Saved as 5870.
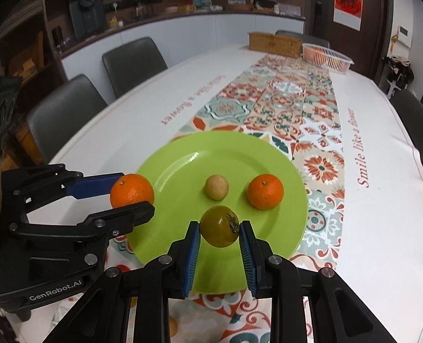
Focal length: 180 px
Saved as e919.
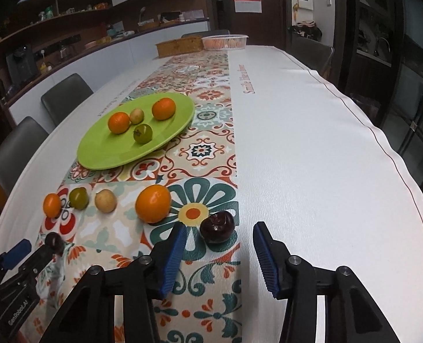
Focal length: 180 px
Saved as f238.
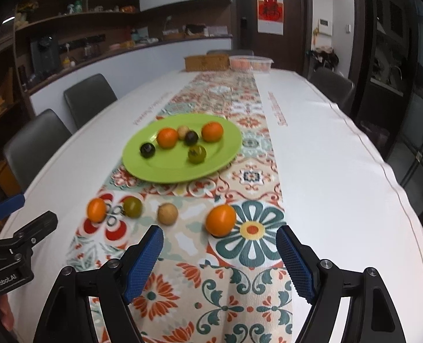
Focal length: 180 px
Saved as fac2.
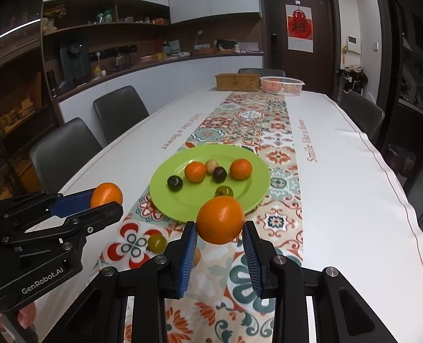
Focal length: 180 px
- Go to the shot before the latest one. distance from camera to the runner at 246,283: 15.2 cm.
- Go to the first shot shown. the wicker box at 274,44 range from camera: 65.6 cm.
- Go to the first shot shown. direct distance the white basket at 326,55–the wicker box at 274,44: 25.1 cm.
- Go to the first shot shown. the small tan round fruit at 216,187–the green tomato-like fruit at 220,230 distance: 9.4 cm.
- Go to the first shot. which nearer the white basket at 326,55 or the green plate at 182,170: The green plate.
